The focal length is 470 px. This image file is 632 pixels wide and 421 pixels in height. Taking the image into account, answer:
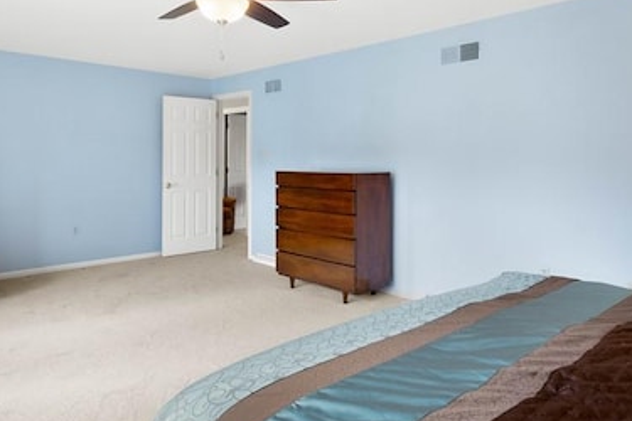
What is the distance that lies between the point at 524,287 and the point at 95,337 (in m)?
2.79

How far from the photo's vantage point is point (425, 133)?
4.01 metres

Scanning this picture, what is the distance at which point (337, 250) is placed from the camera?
13.6ft

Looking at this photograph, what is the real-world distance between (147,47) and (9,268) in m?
2.66

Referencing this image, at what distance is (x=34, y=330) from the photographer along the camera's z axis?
350 centimetres

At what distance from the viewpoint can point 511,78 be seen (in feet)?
11.3

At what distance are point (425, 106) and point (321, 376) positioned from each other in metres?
3.19

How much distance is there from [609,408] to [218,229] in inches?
227

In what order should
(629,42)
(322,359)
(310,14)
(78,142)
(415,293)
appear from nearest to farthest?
(322,359) < (629,42) < (310,14) < (415,293) < (78,142)

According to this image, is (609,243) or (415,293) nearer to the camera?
(609,243)

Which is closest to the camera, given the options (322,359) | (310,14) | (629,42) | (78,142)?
(322,359)

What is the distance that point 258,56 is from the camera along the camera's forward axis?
191 inches

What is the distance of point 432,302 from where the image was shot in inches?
73.1

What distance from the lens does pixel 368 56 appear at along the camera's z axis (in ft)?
14.3

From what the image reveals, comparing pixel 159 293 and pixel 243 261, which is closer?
pixel 159 293

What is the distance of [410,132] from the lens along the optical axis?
412cm

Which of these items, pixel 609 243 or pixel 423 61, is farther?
pixel 423 61

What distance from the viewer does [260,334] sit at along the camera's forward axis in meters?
3.43

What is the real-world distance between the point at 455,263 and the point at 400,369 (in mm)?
2833

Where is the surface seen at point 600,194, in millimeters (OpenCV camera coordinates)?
(1888, -118, 3133)

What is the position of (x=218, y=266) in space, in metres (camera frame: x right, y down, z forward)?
(-1.10, 0.61, 5.46)

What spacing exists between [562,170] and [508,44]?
1.02m

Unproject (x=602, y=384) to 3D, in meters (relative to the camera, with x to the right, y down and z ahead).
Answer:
(0.69, 0.41, 1.20)
